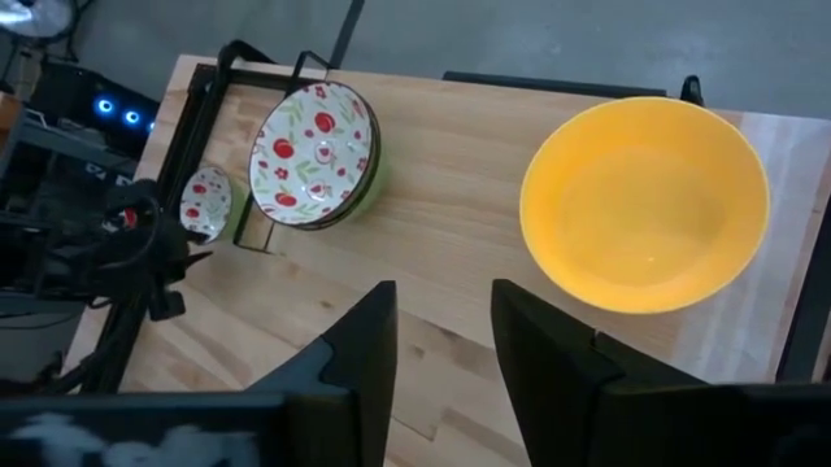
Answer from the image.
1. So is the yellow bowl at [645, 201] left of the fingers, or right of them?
right
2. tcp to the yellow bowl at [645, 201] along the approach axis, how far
about 15.5cm
